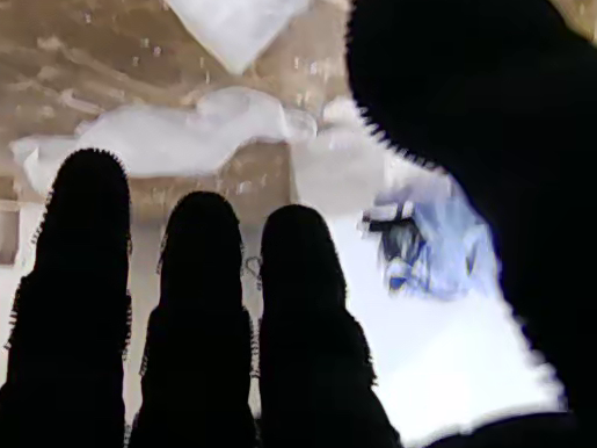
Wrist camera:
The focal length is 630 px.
Pixel (152, 91) lies at roughly 34 centimetres from the camera.
Pixel (197, 84) lies at roughly 35 centimetres from the camera.
Pixel (122, 45) lies at roughly 28 centimetres from the camera.
Pixel (231, 144) lies at roughly 45 centimetres from the camera.
Pixel (310, 76) lies at roughly 37 centimetres from the camera.
